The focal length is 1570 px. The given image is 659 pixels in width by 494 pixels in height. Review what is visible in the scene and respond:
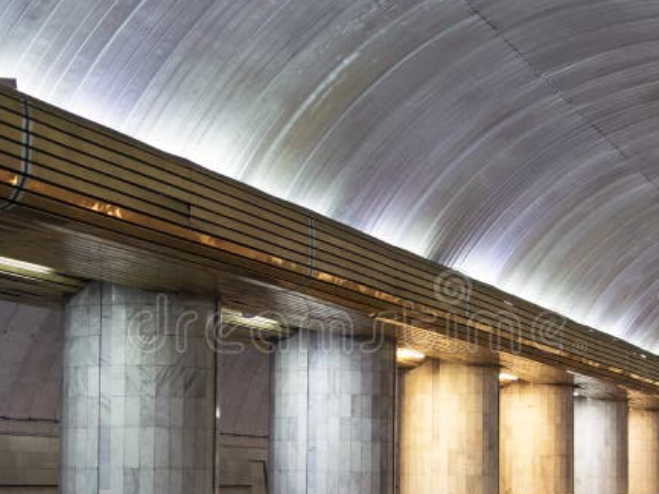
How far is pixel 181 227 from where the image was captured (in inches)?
665

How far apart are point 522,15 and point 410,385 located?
45.8 feet

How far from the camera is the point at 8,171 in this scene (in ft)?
45.9

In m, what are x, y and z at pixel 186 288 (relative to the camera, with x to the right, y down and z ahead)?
(-1.87, 0.54, 20.58)

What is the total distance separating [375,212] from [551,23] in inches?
176

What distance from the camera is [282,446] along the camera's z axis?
26.1 m

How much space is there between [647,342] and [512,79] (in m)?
21.4

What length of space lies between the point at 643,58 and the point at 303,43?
5858 millimetres

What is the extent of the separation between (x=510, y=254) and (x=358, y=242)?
7.80 metres

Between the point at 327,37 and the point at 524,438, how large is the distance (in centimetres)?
2166

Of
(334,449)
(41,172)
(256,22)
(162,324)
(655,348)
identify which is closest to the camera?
(41,172)

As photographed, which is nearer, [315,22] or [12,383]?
[315,22]

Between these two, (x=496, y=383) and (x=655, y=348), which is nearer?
(x=496, y=383)

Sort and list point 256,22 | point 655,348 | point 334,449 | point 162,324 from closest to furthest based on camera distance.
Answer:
point 256,22 < point 162,324 < point 334,449 < point 655,348

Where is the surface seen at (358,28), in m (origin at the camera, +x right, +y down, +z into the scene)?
(0.34, -2.54, 18.35)

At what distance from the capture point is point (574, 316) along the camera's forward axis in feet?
113

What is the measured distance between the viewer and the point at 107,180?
51.0 feet

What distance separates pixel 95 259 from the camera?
59.4 feet

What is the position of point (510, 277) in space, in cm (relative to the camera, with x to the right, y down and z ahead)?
(341, 57, 2951)

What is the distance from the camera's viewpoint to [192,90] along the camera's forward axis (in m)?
17.5

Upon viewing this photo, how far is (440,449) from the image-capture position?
3214cm

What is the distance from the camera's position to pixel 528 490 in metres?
37.5

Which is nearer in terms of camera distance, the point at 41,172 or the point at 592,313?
the point at 41,172
